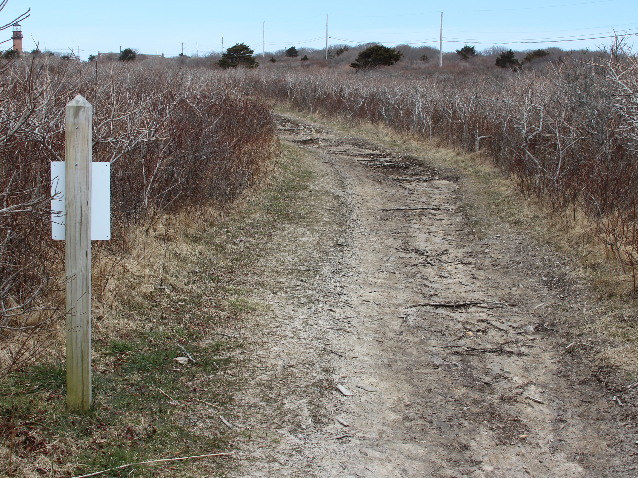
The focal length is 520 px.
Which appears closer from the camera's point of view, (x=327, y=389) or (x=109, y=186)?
(x=109, y=186)

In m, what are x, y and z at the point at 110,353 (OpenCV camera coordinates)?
(-1.52, 0.84, 3.80)

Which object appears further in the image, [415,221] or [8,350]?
[415,221]

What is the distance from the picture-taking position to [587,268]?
18.3 ft

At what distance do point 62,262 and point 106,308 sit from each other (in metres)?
0.55

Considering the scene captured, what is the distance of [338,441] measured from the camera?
320 centimetres

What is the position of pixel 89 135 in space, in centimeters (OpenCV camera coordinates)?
(-118, -53, 267)

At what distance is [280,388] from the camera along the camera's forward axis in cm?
371

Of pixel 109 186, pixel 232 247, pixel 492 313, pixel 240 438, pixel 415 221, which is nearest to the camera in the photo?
pixel 109 186

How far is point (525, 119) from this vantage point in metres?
9.43

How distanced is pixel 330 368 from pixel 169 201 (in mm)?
3538

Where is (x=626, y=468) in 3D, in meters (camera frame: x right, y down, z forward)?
(1.74, 1.30, 2.95)

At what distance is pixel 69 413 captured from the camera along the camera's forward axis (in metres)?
2.95

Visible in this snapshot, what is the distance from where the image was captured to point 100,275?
462 centimetres

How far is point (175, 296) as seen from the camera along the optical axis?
16.1ft

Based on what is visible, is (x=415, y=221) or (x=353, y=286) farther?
(x=415, y=221)

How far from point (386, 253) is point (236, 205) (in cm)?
246

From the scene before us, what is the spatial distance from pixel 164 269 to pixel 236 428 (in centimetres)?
252

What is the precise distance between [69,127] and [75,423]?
5.33 ft

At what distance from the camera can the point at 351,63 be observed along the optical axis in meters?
44.8

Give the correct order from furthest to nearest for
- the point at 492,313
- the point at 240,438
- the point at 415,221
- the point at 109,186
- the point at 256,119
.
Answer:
the point at 256,119, the point at 415,221, the point at 492,313, the point at 240,438, the point at 109,186

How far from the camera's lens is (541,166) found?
8.95 m

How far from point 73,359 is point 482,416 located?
2.59 metres
